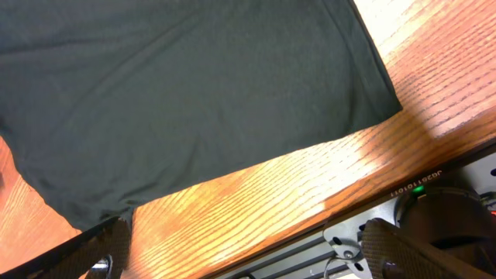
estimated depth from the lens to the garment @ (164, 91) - 31.1 cm.
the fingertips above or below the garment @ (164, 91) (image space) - Below.
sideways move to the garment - Left: 10.2 cm.
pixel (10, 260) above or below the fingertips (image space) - Below.
